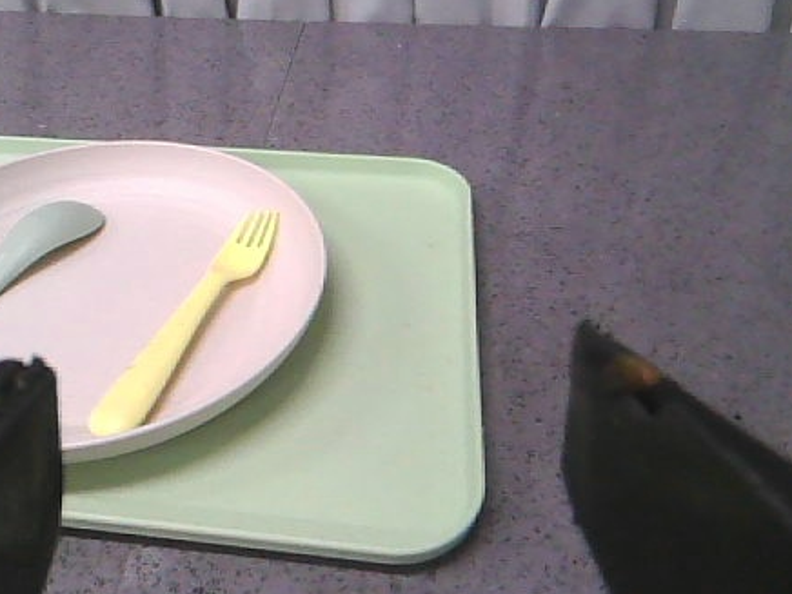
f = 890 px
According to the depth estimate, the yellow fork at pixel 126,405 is 37.5 cm from the camera.
